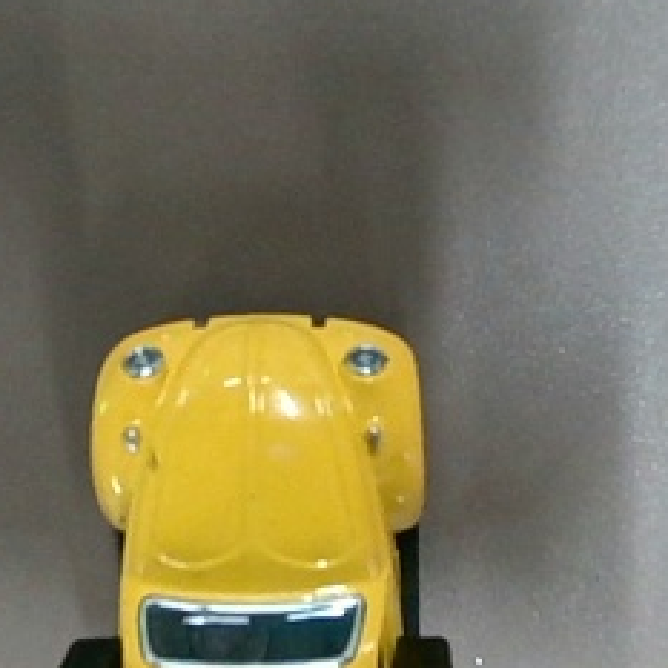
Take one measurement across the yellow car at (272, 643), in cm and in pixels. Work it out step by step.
Real span ~ 3.2 cm
Edges: (124, 643), (391, 643)
Span in the image = 391 - 124 = 267 px
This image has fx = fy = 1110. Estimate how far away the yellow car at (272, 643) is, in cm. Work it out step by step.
Distance = focal length * real span / span in the image = 1110 * 3.2 / 267 = 13.3 cm
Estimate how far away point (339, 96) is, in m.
0.161
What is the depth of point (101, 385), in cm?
15.2
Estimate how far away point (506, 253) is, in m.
0.163
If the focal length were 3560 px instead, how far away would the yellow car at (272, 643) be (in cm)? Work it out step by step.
Distance = focal length * real span / span in the image = 3560 * 3.2 / 267 = 42.7 cm
